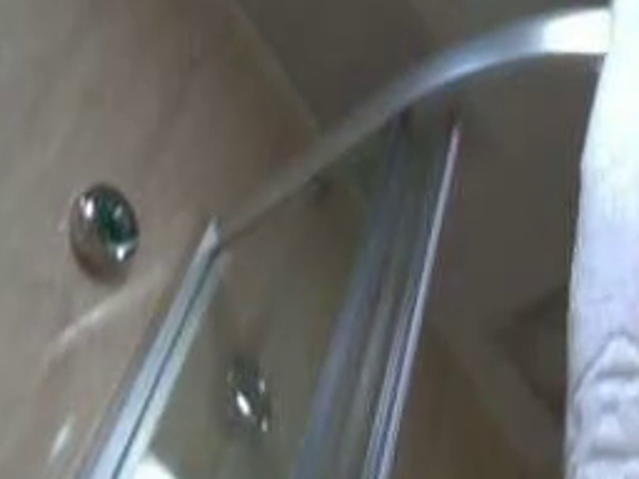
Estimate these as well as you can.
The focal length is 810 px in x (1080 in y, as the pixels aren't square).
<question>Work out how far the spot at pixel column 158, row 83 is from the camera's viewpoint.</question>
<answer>Roughly 129.5 centimetres.</answer>
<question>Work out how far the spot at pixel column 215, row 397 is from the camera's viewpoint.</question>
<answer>Roughly 115.8 centimetres.</answer>
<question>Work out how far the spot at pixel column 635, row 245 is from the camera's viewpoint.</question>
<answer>Roughly 49.8 centimetres.</answer>
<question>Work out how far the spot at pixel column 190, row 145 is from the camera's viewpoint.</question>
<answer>Roughly 130.6 centimetres.</answer>
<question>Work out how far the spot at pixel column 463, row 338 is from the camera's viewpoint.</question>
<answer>Roughly 166.6 centimetres.</answer>
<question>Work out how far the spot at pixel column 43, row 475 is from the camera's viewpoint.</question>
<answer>Roughly 97.7 centimetres.</answer>
